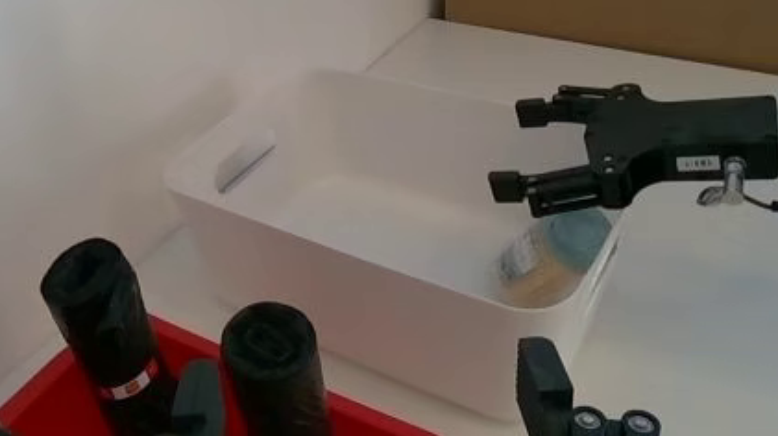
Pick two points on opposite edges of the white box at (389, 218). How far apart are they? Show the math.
Actual size ≈ 21.6 cm
Edge pixels: (336, 352), (440, 91)
Size in pixels = √((440 − 336)² + (352 − 91)²) = 281 px
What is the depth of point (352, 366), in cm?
49.8
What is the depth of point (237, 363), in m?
0.31
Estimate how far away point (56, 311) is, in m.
0.35
